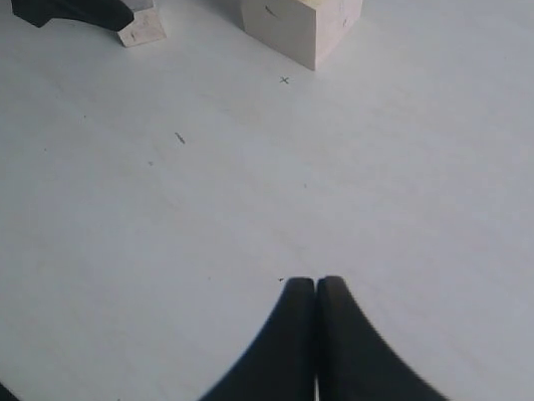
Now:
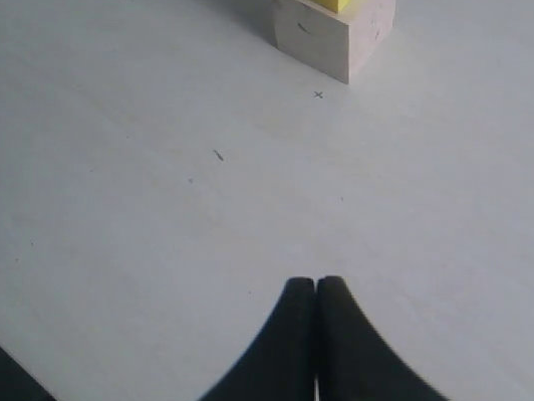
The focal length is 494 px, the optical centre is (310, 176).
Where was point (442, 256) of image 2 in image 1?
[401, 245]
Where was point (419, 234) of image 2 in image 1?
[379, 223]
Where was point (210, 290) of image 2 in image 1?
[167, 276]
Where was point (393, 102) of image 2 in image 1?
[359, 90]
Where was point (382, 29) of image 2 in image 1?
[351, 17]
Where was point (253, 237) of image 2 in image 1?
[213, 223]
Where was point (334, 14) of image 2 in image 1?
out of view
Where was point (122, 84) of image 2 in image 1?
[80, 62]
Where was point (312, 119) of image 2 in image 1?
[277, 104]
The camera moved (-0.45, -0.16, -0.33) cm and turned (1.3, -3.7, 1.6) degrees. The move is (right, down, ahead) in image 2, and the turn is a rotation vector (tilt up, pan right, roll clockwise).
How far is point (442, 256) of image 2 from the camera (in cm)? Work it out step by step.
In image 1: (401, 245)
Lens distortion: small
With the camera's turn undone = (401, 245) rotated by (-1.3, 3.7, -1.6) degrees = (437, 254)
Shift in x = 437 - 442 = -5 px, too small to triangulate
Depth ≈ 38.1 cm
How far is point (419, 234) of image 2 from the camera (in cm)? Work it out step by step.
In image 1: (379, 223)
Lens distortion: small
With the camera's turn undone = (379, 223) rotated by (-1.3, 3.7, -1.6) degrees = (414, 233)
Shift in x = 414 - 419 = -5 px, too small to triangulate
Depth ≈ 39.0 cm
